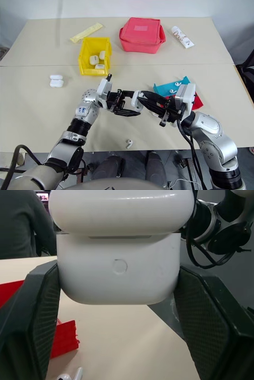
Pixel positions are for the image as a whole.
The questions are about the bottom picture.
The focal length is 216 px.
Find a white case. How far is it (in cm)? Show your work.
Position in the image: (118, 265)
Edges: (57, 239), (180, 239)
Size in the image = 180 − 57 = 123 px
Real size ≈ 4.8 cm
Depth = focal length × real size / size in the image = 216 × 4.8 / 123 = 8.4 cm
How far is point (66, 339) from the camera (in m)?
0.233
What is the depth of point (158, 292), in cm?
8.5
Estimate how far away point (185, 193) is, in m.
0.073
